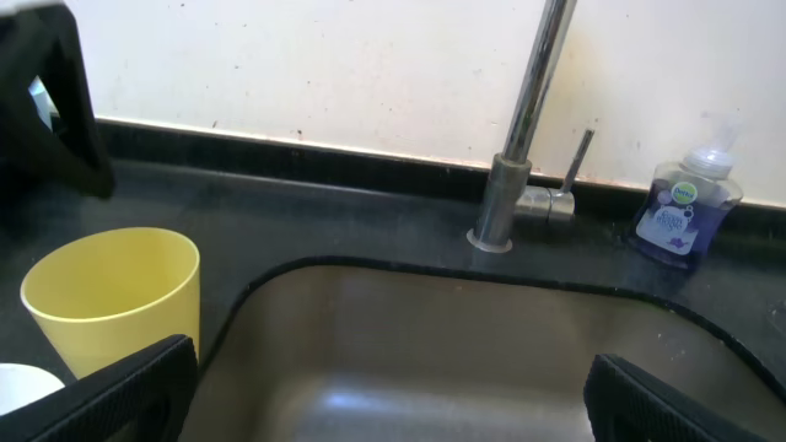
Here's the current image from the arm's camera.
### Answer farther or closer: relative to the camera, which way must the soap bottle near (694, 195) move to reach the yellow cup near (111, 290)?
closer

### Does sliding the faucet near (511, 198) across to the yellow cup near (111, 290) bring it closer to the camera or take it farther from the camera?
closer

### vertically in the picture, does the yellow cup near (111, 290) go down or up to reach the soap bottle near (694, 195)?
up

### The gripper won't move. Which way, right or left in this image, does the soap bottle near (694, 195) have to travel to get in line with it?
left

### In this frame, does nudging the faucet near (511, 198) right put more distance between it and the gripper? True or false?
true

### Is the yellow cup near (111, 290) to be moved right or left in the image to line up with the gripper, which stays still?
right

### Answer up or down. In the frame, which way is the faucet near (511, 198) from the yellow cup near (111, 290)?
up

